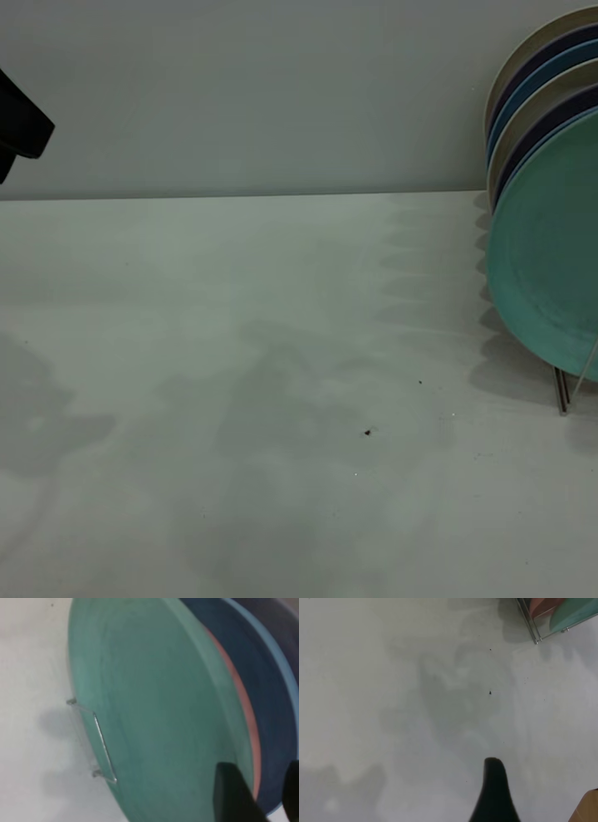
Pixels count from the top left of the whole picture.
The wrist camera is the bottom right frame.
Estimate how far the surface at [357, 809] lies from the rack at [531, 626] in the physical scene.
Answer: Looks like 37.7 centimetres.
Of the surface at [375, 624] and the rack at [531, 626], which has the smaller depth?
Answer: Should be the surface at [375, 624].
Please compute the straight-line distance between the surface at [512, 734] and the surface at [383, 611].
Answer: Somewhere around 23.3 centimetres.
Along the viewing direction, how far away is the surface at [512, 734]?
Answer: The surface at [512, 734] sits about 40.4 centimetres away.
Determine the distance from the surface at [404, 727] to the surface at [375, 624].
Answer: Somewhere around 12.0 centimetres.
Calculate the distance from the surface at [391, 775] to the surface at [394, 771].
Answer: Looks like 0.6 centimetres.
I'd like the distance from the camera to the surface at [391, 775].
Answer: That's 30.1 centimetres.
